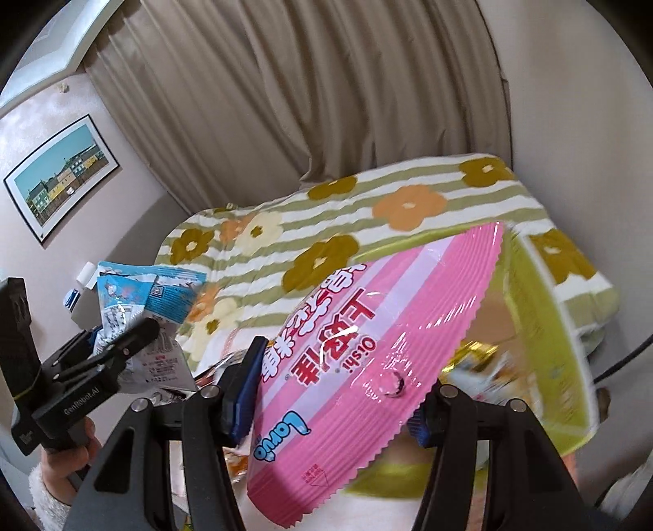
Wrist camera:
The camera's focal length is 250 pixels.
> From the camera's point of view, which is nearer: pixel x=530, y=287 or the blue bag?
the blue bag
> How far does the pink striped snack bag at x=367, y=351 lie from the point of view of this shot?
approx. 74 mm
